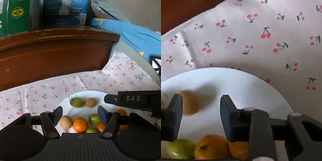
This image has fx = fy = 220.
the blurred tan fruit at (x=191, y=101) to the white plate at (x=231, y=78) straight line = 5 cm
closest to lens, the spot at (x=248, y=15) or the white plate at (x=231, y=78) = the white plate at (x=231, y=78)
the spot at (x=229, y=46) distance from the spot at (x=162, y=62) = 10 cm
camera depth of the blurred tan fruit at (x=191, y=101) = 22 cm
camera range to the spot at (x=241, y=42) = 26 cm
lens-to-spot at (x=162, y=62) distance = 28 cm
the spot at (x=241, y=42) distance from the spot at (x=248, y=15) = 5 cm
the spot at (x=229, y=46) to the spot at (x=274, y=109) depth separation = 7 cm
